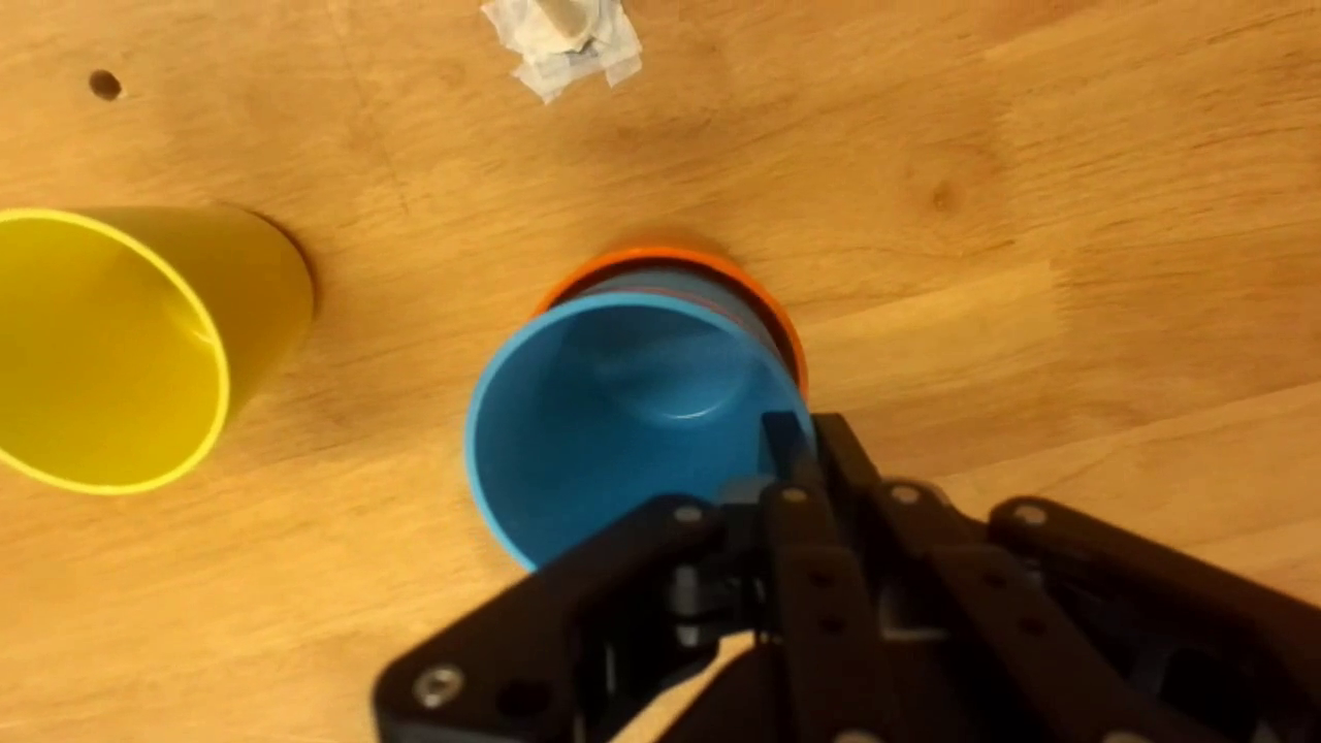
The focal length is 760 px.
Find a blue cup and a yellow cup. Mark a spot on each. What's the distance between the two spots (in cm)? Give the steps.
Blue cup: pixel (625, 393), depth ~ 25.1 cm
Yellow cup: pixel (153, 292), depth ~ 26.7 cm
Gap across the image ~ 17.1 cm
Depth gap = 26.7 - 25.1 = 1.6 cm
Straight-line distance = sqrt(gap across the image**2 + depth gap**2) = sqrt(17.1**2 + 1.6**2) = 17.2 cm
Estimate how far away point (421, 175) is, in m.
0.261
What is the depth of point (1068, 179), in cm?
26.3
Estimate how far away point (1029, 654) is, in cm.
8.3
